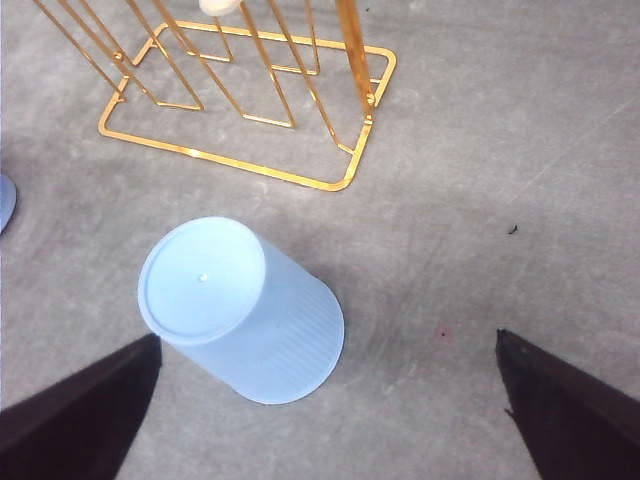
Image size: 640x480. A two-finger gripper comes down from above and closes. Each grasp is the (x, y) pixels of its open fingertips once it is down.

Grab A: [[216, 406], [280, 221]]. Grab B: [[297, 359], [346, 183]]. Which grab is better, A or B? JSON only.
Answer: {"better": "A", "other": "slips"}

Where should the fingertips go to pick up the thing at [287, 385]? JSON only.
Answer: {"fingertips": [[186, 383], [294, 237]]}

